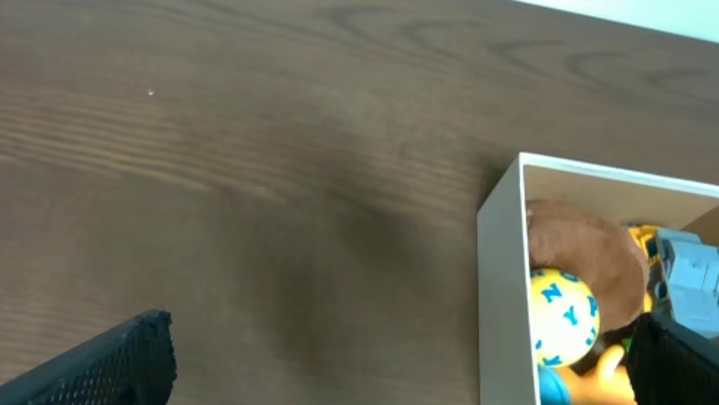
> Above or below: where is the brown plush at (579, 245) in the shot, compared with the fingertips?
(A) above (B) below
(A) above
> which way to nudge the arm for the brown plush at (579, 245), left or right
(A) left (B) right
(B) right
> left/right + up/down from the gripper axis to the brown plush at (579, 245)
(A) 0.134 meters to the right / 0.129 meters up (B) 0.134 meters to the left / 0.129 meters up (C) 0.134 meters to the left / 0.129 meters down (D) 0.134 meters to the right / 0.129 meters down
(D) 0.134 meters to the right / 0.129 meters down
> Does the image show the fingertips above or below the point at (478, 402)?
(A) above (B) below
(A) above
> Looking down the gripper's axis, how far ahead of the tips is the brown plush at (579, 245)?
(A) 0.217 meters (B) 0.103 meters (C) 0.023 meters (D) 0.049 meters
(A) 0.217 meters
